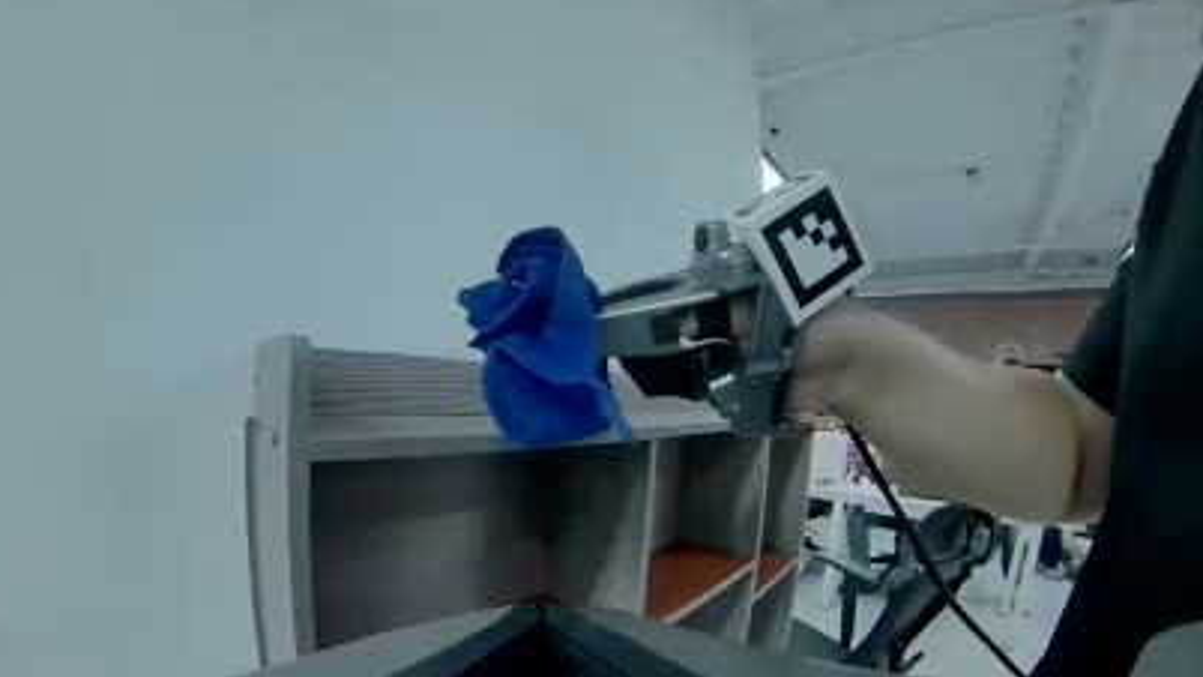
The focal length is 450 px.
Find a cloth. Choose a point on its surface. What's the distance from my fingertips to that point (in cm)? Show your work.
Where the fingertips would meet: pixel (567, 589), depth ≈ 11.0 cm
Cloth: pixel (546, 339), depth ≈ 25.1 cm
Ahead = object depth - fingertip depth = 25.1 - 11.0 = 14.1 cm
Right of the fingertips ≈ -0.3 cm
Down from the fingertips ≈ -7.7 cm
Straight-line distance = √(ahead² + right² + down²) = √(14.1² + (-0.3)² + (-7.7)²) = 16.1 cm
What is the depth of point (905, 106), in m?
1.791
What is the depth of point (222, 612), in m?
0.281
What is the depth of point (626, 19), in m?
0.602
